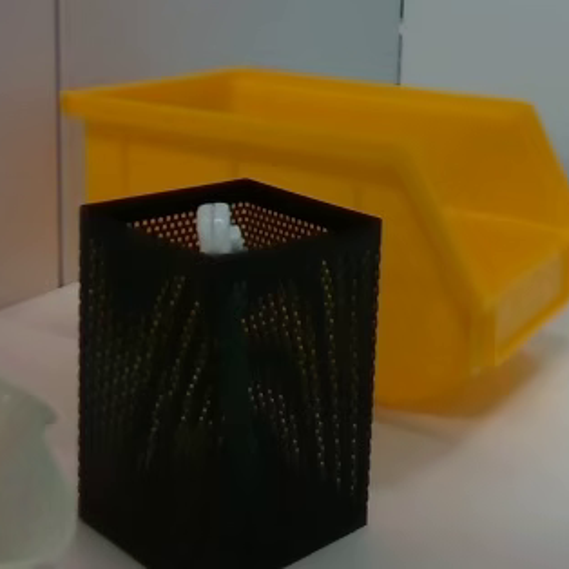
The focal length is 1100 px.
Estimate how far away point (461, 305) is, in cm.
43.9
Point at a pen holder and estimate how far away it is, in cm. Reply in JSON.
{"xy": [225, 365], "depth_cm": 32.3}
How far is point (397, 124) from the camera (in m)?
0.580
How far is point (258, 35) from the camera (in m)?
0.758
